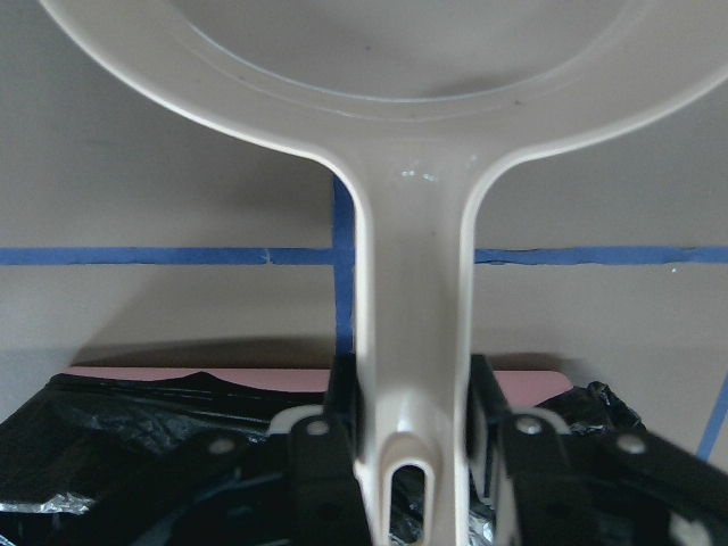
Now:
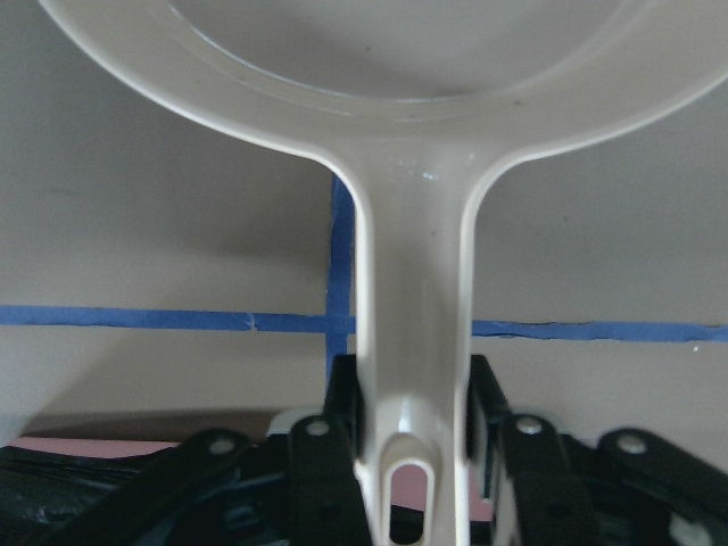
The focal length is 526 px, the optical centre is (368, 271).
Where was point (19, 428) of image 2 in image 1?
[70, 358]
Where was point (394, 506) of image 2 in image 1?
hidden
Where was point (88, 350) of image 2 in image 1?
[126, 286]
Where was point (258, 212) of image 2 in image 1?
[268, 155]
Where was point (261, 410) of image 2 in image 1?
[279, 336]
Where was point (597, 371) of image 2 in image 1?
[583, 294]
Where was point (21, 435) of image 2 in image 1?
[71, 364]
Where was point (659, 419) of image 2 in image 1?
[642, 338]
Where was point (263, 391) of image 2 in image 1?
[280, 320]
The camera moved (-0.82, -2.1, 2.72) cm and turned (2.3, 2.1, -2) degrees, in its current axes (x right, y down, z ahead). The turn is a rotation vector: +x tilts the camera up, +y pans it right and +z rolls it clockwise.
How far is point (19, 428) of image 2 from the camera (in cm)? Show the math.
Same point in image 1: (70, 358)
Lens distortion: small
Without the rotation = (70, 358) rotated by (-2.3, -2.1, 2) degrees = (38, 371)
Shift in y = 371 - 428 = -57 px
Pixels from centre = 371 - 271 = 100 px
Depth = (focal length × move down - pixels from centre × move ahead) / shift = (526 × (-2.1) - 100 × 2.72) / (-57) = (-1104.6 - 272) / (-57) = -1376.6 / (-57) = 24.2 cm
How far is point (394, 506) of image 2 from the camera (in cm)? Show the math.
Same point in image 1: hidden, so can't triangulate
Depth ≈ 21.9 cm
